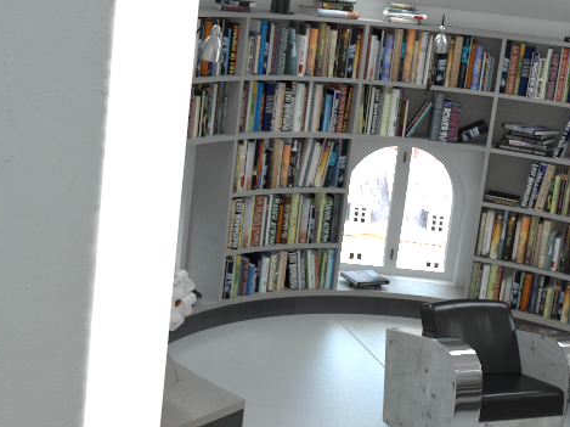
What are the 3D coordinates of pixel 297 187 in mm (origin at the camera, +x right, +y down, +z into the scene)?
(81, -173, 7270)

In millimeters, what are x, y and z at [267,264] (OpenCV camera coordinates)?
(-116, 344, 7303)

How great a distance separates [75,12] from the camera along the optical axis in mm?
1994

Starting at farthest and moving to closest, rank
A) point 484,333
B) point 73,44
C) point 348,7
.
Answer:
1. point 348,7
2. point 484,333
3. point 73,44

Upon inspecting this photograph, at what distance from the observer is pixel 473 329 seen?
5.82m

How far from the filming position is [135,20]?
6.66 ft

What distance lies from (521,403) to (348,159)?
2.45 meters

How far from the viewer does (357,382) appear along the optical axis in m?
6.47

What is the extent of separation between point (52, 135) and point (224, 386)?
4.31 m

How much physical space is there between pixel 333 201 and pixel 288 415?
1959 mm

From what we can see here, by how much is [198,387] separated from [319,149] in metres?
3.12

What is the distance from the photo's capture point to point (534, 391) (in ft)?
18.0

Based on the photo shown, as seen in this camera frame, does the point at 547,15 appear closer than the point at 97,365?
No

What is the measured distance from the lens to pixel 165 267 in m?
2.18

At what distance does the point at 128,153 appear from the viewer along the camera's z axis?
2.10 metres

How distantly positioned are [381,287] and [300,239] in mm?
732

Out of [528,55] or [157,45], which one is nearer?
[157,45]

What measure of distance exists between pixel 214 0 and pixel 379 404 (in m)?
2.72

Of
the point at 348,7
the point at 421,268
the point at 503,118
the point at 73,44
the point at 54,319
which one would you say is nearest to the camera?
the point at 73,44

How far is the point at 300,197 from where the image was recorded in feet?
24.0

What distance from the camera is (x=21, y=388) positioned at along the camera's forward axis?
2.16 metres

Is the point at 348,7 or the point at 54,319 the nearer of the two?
the point at 54,319

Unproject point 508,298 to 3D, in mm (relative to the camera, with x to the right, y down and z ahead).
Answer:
(1559, 591, 7596)
